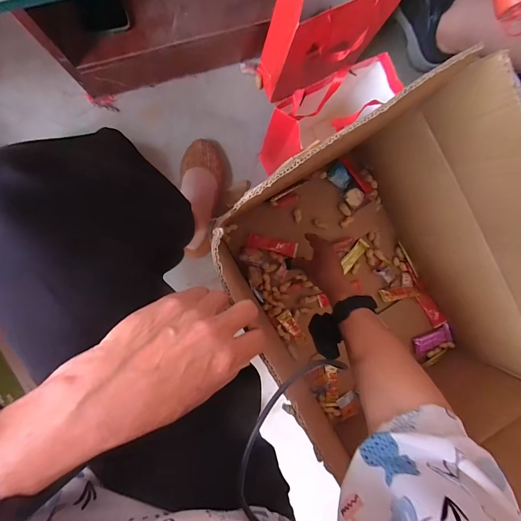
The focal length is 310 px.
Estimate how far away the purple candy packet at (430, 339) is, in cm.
71.1
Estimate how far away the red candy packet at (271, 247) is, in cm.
67.1
